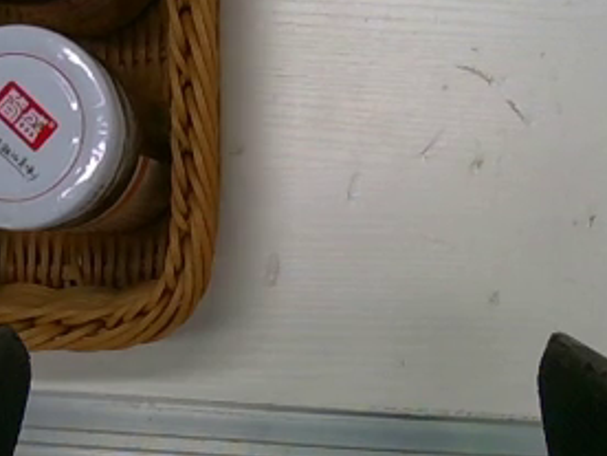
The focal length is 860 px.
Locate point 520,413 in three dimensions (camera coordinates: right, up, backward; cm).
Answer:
(9.1, -7.7, -35.6)

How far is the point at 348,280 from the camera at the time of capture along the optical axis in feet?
1.176

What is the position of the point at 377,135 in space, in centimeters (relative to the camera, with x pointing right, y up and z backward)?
(3.0, 3.8, -35.4)

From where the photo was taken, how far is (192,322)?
0.364 metres

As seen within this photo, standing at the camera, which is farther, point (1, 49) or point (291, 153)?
point (291, 153)

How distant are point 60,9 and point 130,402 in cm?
16.5

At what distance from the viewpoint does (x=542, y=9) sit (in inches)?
13.64

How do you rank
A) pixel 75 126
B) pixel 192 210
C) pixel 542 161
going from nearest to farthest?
pixel 75 126
pixel 192 210
pixel 542 161

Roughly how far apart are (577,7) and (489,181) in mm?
77

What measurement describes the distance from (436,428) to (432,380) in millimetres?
21

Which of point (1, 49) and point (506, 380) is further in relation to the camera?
point (506, 380)

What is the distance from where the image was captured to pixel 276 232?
360 millimetres

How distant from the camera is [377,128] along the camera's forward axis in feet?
1.162

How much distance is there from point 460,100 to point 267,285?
11.0 cm

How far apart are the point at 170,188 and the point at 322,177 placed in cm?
6.4

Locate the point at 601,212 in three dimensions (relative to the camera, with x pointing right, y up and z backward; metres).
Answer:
(0.121, 0.006, -0.349)

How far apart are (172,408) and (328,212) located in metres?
0.107

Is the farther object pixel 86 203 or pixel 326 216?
pixel 326 216

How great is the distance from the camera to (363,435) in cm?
36.2

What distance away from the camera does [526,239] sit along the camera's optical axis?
1.154ft

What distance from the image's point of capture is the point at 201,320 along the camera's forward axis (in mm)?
364

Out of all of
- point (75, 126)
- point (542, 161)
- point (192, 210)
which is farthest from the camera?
point (542, 161)

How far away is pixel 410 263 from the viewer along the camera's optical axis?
0.356 m
